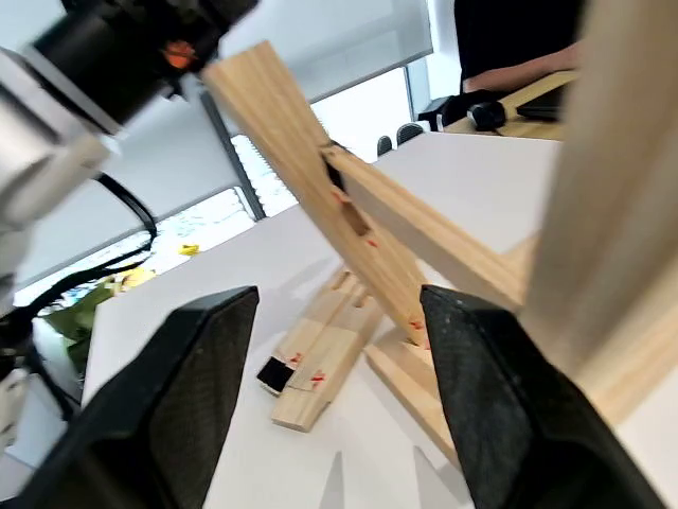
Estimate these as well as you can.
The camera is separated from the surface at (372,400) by 24.8 cm.
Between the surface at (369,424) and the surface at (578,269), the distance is 20.3 cm.
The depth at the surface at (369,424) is 23.3 cm.
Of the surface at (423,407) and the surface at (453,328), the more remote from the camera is the surface at (423,407).
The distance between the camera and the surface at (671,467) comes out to 16.3 cm.
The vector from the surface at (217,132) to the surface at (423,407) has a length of 140.1 cm.
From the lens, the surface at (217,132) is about 131.8 cm away.
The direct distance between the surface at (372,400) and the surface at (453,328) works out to 18.8 cm.
